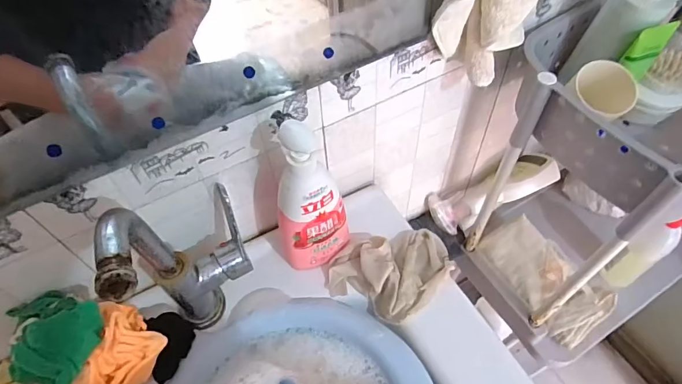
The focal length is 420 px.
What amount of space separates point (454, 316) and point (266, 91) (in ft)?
1.090

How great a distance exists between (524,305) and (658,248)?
0.233 meters

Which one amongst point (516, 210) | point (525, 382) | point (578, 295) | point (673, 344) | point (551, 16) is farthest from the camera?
point (673, 344)

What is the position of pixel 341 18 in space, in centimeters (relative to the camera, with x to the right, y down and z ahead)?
(0.1, -16.6, 40.5)

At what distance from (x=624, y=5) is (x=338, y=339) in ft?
1.720

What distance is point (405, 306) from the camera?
1.660 feet

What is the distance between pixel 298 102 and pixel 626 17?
40.6 centimetres

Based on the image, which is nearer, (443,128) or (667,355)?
(443,128)

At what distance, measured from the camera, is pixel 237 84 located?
0.393 meters

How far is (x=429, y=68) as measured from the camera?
1.713 ft

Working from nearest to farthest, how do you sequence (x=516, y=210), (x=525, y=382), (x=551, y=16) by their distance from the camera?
(x=525, y=382) → (x=551, y=16) → (x=516, y=210)

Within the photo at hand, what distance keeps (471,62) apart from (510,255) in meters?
0.449

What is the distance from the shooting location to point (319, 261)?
54.0cm

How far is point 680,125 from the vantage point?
62.7 centimetres

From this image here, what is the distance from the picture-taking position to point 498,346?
48.3 centimetres

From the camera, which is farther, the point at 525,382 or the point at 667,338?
the point at 667,338

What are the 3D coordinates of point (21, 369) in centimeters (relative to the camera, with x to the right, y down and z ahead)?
(-29.1, 16.2, 38.5)

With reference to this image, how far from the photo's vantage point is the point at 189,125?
1.313 ft

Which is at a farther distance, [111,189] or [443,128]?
[443,128]

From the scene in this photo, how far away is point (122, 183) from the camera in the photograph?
41.2 centimetres

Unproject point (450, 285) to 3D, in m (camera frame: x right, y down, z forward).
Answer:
(0.133, 0.114, 0.514)

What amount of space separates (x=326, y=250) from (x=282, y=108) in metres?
0.189

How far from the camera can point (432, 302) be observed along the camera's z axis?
51.1 cm
